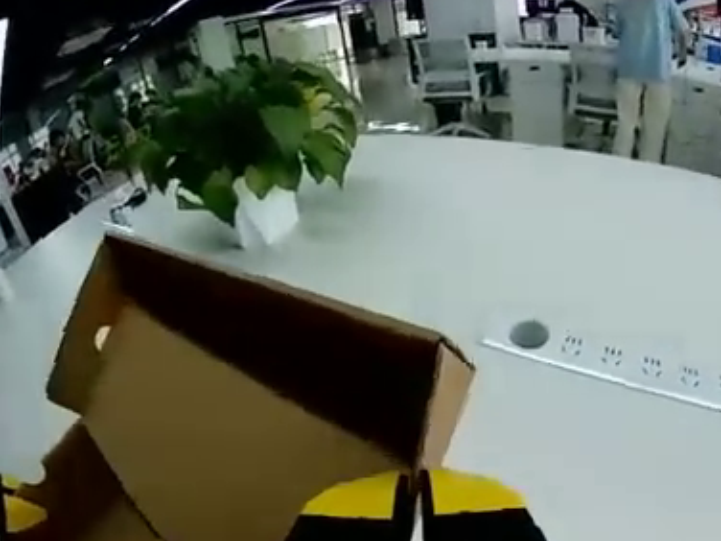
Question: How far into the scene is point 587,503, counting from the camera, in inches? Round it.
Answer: about 9 in

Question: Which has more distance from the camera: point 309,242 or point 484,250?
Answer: point 309,242

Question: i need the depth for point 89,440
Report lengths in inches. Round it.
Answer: about 11 in

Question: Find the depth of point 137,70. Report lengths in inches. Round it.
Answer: about 190 in

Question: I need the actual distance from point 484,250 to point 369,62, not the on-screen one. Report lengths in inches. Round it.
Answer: about 226 in

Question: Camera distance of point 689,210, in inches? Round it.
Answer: about 19 in

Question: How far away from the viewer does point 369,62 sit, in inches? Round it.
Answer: about 213 in

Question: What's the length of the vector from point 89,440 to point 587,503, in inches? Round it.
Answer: about 16 in

